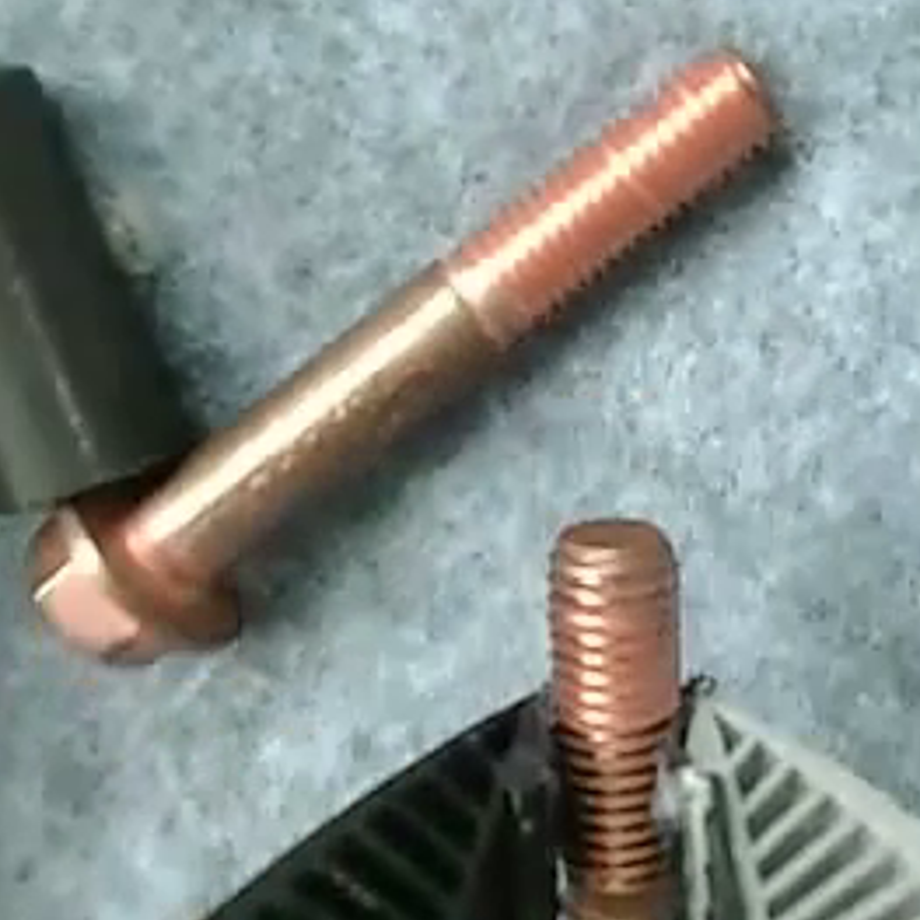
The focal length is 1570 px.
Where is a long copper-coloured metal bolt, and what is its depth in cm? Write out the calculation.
Pixel: (124, 564)
Edges: (62, 632), (770, 131)
Size in pixels = sqrt((770 - 62)**2 + (632 - 131)**2) = 867 px
Real size ~ 7.3 cm
Distance from the camera = focal length * real size / size in pixels = 1570 * 7.3 / 867 = 13.2 cm
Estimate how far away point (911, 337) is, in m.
0.137
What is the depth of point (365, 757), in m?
0.153
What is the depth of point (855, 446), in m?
0.141
